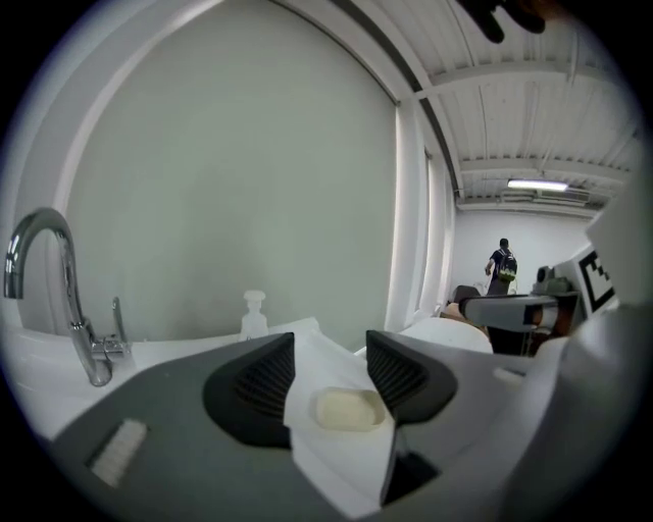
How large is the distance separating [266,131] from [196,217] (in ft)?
1.149

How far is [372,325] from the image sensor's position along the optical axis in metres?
0.944

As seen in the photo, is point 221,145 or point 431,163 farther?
point 431,163

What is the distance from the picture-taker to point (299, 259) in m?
0.539

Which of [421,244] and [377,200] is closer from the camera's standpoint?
[377,200]

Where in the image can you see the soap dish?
(349,409)

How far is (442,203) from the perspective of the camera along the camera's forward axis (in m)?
1.585

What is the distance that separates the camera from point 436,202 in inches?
63.79

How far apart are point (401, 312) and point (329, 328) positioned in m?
0.586

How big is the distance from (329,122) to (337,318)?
0.908m

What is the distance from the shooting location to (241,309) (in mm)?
411

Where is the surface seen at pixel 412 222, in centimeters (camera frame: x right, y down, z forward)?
(57.9, -25.1, 96.5)

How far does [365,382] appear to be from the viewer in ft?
0.789

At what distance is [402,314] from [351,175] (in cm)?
92.4

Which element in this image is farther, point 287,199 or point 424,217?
point 424,217

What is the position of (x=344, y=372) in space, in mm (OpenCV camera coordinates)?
(33, 234, 273)

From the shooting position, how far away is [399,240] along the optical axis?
3.297 feet

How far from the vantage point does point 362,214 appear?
76.2 centimetres

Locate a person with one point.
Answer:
(502, 268)
